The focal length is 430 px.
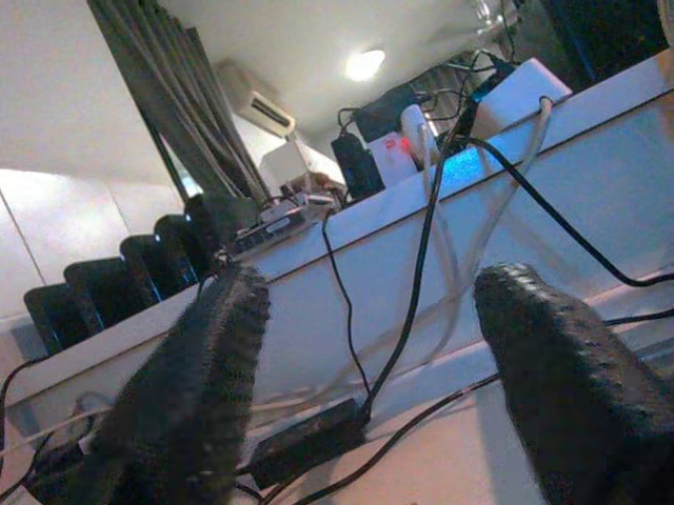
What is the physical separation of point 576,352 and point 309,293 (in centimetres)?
42.7

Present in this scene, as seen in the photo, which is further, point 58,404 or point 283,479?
point 58,404

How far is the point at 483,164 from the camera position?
424 mm

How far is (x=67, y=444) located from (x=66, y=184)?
23.34 inches

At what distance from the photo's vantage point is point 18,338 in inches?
26.36

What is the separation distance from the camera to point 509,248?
43.7 cm

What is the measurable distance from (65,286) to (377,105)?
538mm

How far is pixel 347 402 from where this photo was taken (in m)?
0.487

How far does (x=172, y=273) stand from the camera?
1.982 feet

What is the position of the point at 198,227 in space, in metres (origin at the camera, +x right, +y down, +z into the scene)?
(-0.189, -0.031, 0.573)

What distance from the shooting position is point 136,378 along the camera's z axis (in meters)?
0.066

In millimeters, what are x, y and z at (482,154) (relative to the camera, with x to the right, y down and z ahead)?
(144, -96, 423)

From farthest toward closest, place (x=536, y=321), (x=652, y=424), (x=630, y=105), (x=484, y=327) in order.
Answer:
(x=630, y=105) → (x=484, y=327) → (x=536, y=321) → (x=652, y=424)

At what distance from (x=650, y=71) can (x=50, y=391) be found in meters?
0.825

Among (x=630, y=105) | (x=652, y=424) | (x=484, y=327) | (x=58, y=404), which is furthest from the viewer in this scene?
(x=58, y=404)

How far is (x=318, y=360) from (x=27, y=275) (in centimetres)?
57.3

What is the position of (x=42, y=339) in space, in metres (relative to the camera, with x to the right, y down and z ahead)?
(-0.443, 0.133, 0.632)

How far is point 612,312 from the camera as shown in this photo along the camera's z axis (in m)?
0.424

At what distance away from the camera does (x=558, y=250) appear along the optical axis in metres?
0.429

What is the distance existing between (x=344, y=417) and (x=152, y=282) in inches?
13.36

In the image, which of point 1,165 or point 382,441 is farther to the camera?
point 1,165

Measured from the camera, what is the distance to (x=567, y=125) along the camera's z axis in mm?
414

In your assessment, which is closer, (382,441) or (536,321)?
(536,321)
